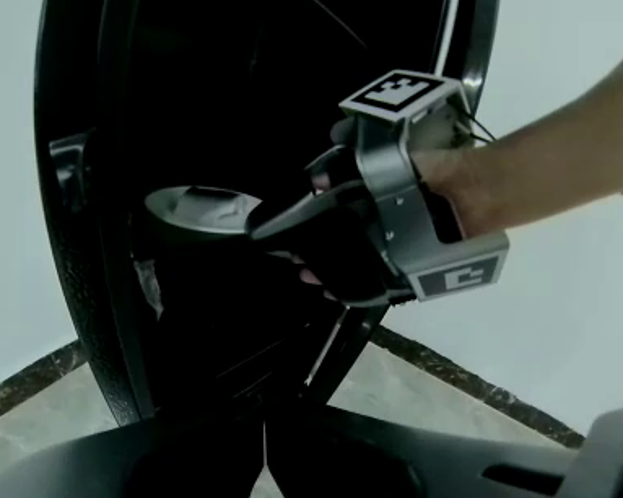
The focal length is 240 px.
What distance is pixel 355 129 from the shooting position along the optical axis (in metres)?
0.153

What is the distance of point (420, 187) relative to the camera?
130mm

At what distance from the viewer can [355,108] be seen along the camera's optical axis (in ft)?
0.514

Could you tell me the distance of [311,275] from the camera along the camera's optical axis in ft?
0.646

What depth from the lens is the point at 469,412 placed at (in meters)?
0.652

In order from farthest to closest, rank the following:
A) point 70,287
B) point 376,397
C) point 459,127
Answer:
1. point 376,397
2. point 459,127
3. point 70,287

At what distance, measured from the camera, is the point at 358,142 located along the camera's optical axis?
141 mm

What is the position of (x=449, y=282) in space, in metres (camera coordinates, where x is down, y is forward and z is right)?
(0.016, 0.127, 0.074)

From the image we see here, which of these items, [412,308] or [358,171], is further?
[412,308]

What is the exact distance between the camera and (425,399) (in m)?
0.662

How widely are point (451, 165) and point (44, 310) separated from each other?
60.6cm

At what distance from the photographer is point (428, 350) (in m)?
0.739

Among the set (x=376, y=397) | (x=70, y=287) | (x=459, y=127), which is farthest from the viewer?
(x=376, y=397)

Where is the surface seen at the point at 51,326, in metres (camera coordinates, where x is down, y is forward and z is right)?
(0.139, 0.300, -0.506)

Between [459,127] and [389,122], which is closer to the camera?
[389,122]

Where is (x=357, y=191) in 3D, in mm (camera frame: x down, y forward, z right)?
(-37, 159, 29)

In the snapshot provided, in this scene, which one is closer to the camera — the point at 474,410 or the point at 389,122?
the point at 389,122

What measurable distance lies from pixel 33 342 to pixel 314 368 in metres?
0.580

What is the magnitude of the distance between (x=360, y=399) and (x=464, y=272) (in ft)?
2.102

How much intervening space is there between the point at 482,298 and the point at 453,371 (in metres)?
0.261

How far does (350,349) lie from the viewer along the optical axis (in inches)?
16.44

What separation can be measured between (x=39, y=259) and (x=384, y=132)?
0.501m

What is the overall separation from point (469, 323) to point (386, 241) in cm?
74.1
